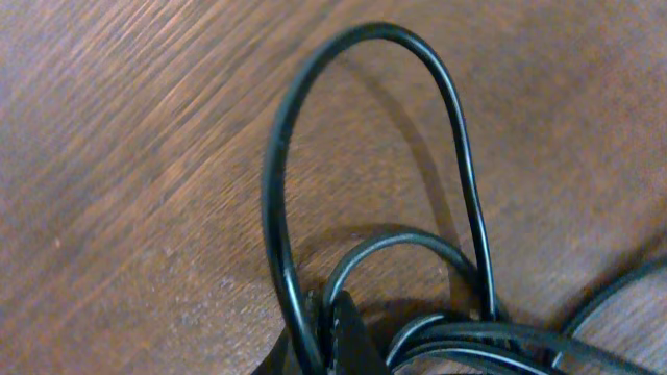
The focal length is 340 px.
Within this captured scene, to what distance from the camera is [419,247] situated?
9.8 centimetres

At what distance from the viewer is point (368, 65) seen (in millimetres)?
100

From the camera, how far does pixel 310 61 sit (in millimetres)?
101

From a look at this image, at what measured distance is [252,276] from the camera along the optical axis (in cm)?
10.4

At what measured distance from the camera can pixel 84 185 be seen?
111 mm

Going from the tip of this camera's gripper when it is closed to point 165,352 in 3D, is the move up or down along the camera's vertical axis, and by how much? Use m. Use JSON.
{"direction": "down", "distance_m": 0.019}

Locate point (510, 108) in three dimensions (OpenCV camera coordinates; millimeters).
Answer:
(49, -22, 94)

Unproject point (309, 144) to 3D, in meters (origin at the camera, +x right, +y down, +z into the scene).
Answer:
(-0.008, -0.013, 0.102)

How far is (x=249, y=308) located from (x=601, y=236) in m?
0.10

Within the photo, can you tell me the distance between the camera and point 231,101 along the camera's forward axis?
0.10 m

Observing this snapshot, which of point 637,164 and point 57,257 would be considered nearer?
point 637,164

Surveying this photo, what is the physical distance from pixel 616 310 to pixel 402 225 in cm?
6.1

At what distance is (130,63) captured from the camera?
10.9 centimetres

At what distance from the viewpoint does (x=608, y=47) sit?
0.09 m

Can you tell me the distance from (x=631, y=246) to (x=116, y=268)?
15.3cm

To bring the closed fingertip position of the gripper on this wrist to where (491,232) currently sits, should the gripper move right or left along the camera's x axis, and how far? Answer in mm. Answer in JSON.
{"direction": "right", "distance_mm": 45}

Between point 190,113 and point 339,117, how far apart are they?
1.87 inches

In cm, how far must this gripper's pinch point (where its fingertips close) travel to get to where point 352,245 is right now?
1.9

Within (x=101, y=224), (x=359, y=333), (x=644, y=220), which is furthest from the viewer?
(x=101, y=224)

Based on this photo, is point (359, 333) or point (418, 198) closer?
point (359, 333)

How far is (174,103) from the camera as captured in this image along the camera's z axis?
0.11 meters

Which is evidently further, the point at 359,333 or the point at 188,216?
the point at 188,216

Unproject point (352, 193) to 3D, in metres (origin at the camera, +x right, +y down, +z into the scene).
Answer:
(0.005, 0.002, 0.100)

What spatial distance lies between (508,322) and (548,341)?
0.035 ft

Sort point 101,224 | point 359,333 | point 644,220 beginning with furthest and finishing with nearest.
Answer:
point 101,224 → point 644,220 → point 359,333

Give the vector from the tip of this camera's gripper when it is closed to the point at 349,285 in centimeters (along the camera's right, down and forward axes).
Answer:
(0.6, -0.5, 0.5)

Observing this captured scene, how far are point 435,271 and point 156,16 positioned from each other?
0.12m
